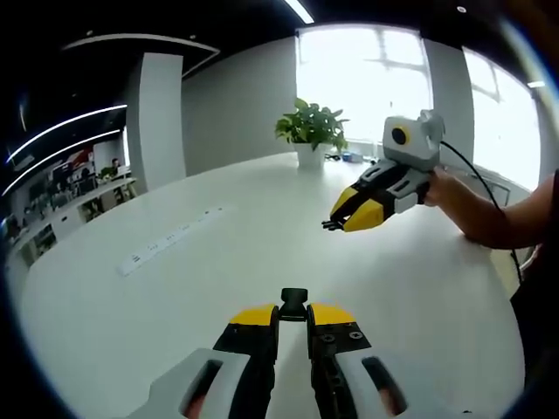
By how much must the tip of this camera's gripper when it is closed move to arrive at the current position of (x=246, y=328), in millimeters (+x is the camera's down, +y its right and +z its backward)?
(4, -18, 46)

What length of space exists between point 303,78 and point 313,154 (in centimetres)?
198.2

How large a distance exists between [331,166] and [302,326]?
92.5cm

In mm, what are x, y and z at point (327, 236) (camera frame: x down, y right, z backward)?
(29, 67, -304)

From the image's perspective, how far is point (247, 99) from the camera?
2.221 m

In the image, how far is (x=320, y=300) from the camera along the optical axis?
0.604 ft

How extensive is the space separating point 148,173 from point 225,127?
135.0cm

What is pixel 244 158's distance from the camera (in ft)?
8.538

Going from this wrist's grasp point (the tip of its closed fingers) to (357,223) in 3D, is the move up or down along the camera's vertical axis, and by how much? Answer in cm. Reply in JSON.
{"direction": "up", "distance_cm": 4.5}

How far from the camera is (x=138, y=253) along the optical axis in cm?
25.1

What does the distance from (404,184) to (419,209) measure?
30.4cm

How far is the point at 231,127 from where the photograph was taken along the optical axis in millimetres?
2452

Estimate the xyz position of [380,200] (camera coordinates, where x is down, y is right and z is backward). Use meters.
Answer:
(-0.021, 0.103, -0.187)

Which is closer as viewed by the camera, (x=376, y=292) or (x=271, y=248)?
(x=376, y=292)

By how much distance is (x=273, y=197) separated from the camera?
0.491 metres

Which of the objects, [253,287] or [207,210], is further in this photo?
[207,210]

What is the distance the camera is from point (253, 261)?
0.249m

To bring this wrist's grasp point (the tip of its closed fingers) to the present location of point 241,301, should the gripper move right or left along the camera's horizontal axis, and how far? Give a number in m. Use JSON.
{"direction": "left", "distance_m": 0.048}

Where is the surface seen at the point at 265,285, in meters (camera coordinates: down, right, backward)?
(0.079, -0.027, -0.207)

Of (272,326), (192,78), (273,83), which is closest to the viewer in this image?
(272,326)

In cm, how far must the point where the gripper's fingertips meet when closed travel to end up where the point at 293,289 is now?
0.7

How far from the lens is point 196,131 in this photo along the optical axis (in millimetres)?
2646

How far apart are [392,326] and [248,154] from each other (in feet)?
8.941

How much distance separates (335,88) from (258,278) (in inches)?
99.86

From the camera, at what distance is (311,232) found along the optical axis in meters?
0.318

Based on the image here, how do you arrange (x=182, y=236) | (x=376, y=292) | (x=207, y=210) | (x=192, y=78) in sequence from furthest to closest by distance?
(x=192, y=78) > (x=207, y=210) > (x=182, y=236) > (x=376, y=292)

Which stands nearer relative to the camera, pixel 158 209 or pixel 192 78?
pixel 158 209
